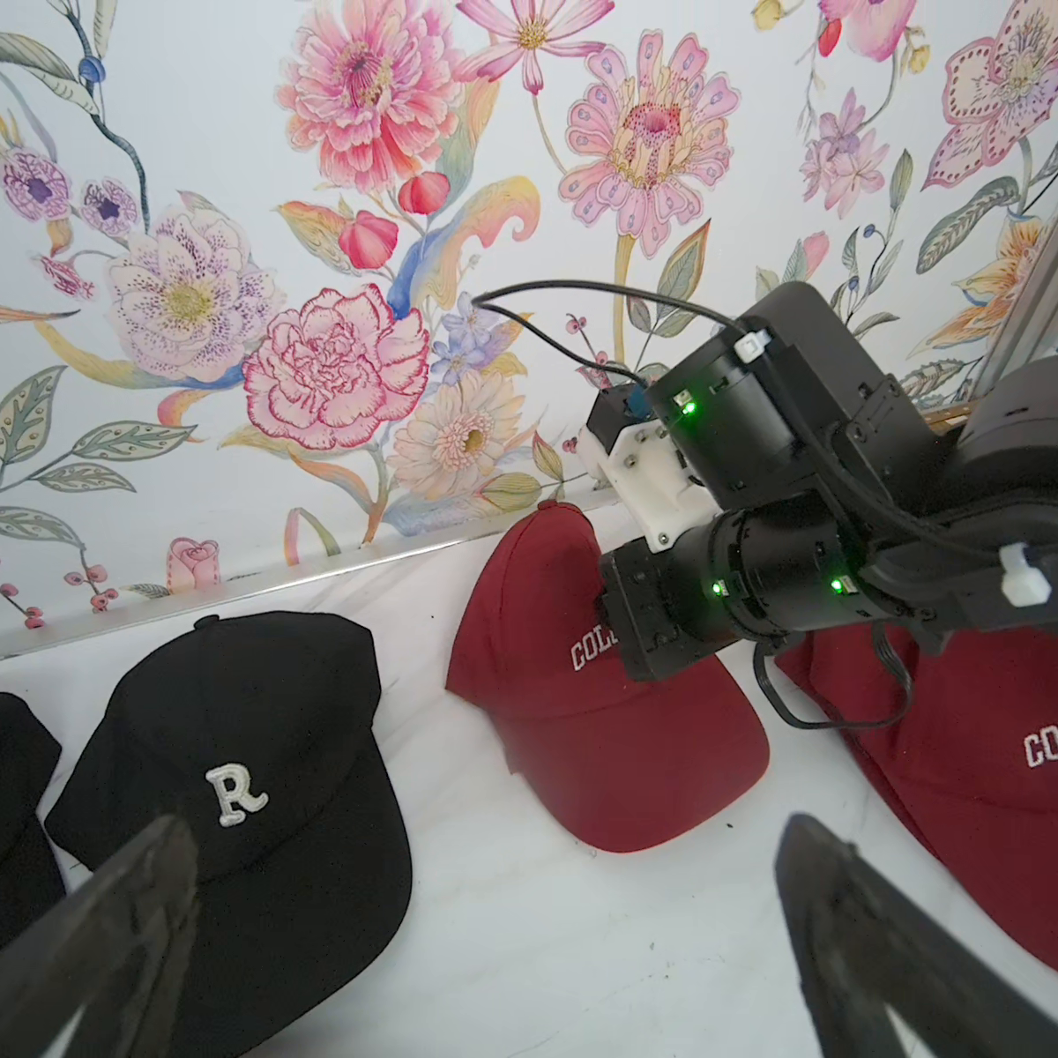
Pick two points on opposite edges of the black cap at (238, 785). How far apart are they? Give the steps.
Real size ≈ 20.4 cm
Edge pixels: (161, 647), (348, 980)
Size in pixels = √((348 - 161)² + (980 - 647)²) = 382 px
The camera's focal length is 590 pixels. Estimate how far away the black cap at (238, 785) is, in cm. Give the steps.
Distance from the camera = focal length × real size / size in pixels = 590 × 20.4 / 382 = 31.5 cm
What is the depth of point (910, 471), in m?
0.212
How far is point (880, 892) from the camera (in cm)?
7.4
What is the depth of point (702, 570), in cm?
27.6
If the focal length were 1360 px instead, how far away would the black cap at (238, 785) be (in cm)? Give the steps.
Distance from the camera = focal length × real size / size in pixels = 1360 × 20.4 / 382 = 72.6 cm
